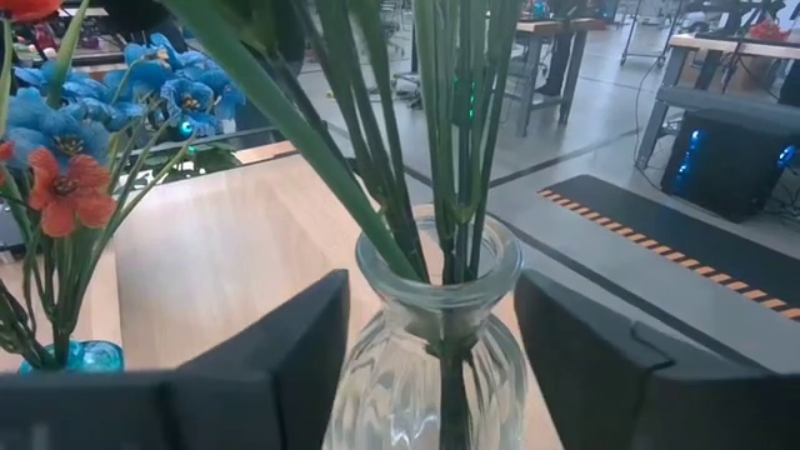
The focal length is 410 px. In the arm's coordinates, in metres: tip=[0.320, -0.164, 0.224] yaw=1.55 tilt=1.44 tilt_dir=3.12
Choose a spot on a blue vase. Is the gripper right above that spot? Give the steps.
Blue vase: pixel (95, 355)
Spot straight below the gripper: (435, 355)
Offset right in the picture ≈ -0.217 m
Offset up in the picture ≈ 0.109 m
Picture right, in the arm's axes = (cos(yaw), sin(yaw)) = (cos(1.55), sin(1.55)) = (0.021, 1.000)
Picture up, in the arm's axes = (-sin(yaw), cos(yaw)) = (-1.000, 0.021)
Move = offset right · picture right + offset up · picture up = -0.217 · (0.021, 1.000) + 0.109 · (-1.000, 0.021) = (-0.114, -0.215) m
New position = tip + move = (0.320, -0.164) + (-0.114, -0.215) = (0.206, -0.379) m
Length of the move = √((-0.114)² + (-0.215)²) = 0.243 m
Lined up (within 0.02 m)? 0.243 ≥ 0.02, so no
